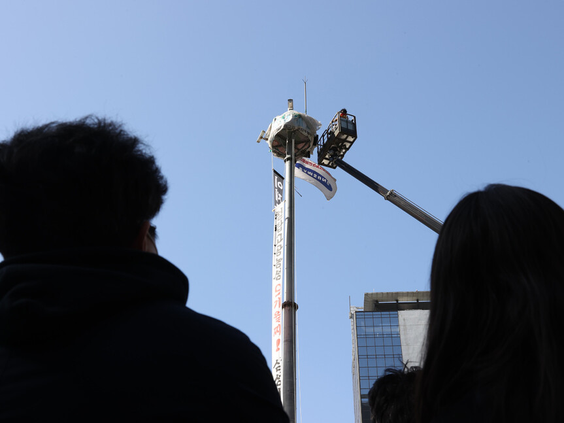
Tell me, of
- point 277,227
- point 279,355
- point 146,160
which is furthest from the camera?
point 277,227

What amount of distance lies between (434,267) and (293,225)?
1042 centimetres

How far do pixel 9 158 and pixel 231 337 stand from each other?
915 millimetres

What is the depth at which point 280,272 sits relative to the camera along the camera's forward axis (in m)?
11.6

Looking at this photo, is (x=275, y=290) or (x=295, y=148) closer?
(x=275, y=290)

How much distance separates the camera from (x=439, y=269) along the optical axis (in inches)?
69.8

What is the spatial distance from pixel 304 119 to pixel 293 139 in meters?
0.57

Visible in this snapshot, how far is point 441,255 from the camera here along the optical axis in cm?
178

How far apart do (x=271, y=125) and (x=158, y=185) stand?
12609 mm

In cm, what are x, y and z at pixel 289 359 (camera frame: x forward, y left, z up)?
(1030, -12, -252)

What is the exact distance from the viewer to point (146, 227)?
2.02m

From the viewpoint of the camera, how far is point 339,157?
20.6 metres

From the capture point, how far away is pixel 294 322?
425 inches

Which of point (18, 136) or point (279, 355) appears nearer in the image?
point (18, 136)

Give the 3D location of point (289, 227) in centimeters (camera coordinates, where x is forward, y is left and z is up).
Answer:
(1210, -16, -31)

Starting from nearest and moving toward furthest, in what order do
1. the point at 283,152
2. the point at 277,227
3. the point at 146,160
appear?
the point at 146,160 < the point at 277,227 < the point at 283,152

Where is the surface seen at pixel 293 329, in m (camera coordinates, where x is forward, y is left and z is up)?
(10.62, -0.21, -2.07)

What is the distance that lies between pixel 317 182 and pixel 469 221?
14176 mm

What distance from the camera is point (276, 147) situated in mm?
14726

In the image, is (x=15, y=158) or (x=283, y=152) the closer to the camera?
(x=15, y=158)

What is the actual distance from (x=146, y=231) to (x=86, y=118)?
51 cm

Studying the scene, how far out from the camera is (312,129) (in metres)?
14.4

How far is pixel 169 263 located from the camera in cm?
186
